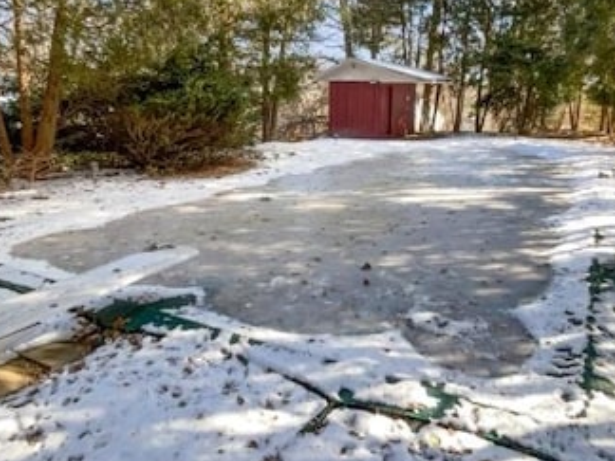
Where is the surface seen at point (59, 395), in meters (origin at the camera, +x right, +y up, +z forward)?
(-1.12, -0.74, 2.67)

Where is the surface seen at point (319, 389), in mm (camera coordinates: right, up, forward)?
(82, -752, 2615)

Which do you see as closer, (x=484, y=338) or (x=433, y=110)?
(x=484, y=338)

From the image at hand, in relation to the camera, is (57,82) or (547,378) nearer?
(547,378)

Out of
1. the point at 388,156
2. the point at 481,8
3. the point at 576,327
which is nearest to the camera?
the point at 576,327

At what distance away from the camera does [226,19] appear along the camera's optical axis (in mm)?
9924

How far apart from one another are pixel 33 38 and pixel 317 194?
4.38 meters

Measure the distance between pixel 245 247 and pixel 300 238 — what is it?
1.91 feet

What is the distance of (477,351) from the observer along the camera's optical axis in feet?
9.60

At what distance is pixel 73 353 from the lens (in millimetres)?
3095

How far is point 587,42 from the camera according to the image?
1112cm

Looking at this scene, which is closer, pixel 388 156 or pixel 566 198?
pixel 566 198

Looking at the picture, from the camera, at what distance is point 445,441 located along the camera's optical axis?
2225 millimetres

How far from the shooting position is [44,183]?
777 cm

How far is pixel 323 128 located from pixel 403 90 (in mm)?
4721

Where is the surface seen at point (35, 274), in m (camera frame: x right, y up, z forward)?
(-2.00, -0.28, 4.19)

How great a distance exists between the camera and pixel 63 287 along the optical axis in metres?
3.89

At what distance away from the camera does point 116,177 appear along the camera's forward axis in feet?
27.4

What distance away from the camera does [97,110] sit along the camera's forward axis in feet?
28.3

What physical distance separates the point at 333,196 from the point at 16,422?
505 cm

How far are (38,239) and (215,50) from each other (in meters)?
5.35

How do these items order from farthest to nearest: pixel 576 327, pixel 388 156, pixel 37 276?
pixel 388 156 > pixel 37 276 > pixel 576 327

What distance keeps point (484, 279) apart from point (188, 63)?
21.7ft
